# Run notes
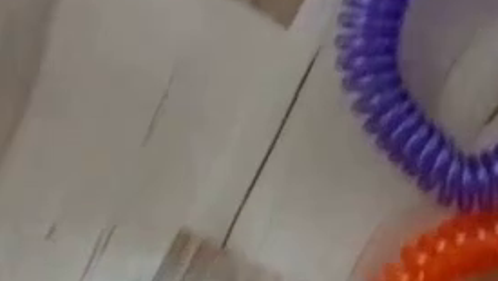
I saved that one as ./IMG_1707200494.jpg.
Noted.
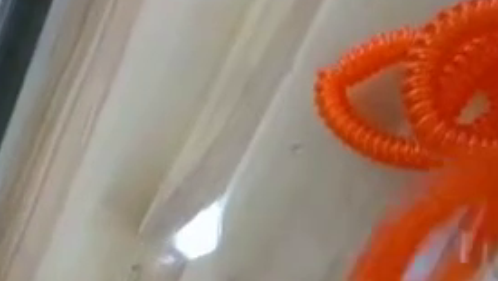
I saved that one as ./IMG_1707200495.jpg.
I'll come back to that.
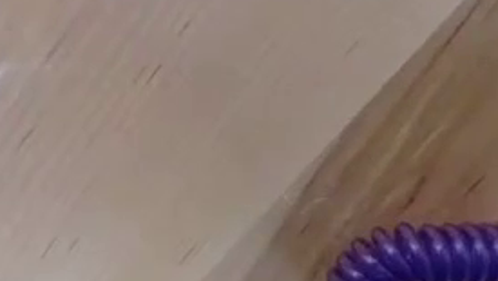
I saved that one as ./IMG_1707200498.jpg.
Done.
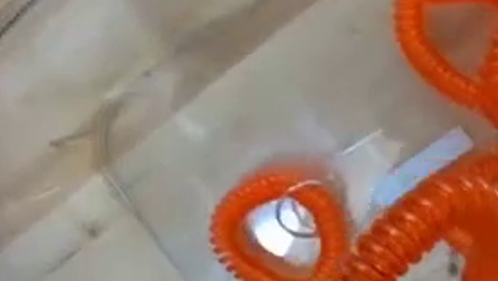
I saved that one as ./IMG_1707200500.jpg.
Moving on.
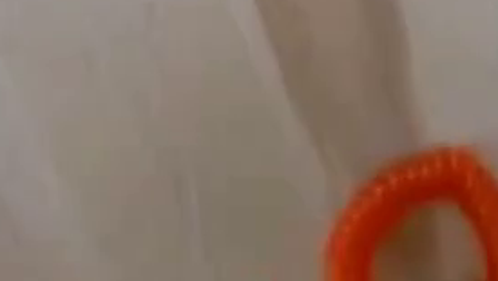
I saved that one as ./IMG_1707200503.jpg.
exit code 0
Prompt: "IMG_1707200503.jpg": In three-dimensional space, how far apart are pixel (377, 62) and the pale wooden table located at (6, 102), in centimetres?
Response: around 6.8 centimeters

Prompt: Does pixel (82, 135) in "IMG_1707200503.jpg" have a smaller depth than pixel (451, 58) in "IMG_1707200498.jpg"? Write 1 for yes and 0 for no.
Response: 0

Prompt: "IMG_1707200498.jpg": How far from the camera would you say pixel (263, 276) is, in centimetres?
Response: around 9.9 centimeters

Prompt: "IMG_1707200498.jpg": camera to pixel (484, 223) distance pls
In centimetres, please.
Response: around 9.0 centimeters

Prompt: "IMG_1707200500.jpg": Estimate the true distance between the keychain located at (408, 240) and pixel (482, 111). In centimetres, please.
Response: around 8.5 centimeters

